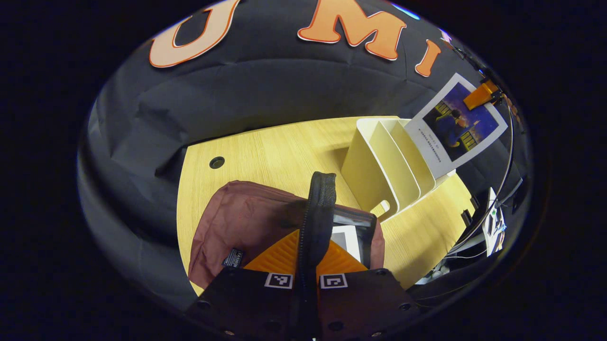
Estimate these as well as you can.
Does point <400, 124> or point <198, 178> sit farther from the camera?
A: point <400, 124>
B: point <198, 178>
B
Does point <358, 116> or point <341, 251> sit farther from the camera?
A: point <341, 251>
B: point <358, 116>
B
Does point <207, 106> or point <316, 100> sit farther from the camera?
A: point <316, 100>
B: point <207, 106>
A
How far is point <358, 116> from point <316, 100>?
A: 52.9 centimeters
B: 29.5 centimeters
B
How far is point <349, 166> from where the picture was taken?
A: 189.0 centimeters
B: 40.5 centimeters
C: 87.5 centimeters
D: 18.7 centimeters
B
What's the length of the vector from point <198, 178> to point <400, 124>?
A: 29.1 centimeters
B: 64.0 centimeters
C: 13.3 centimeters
B
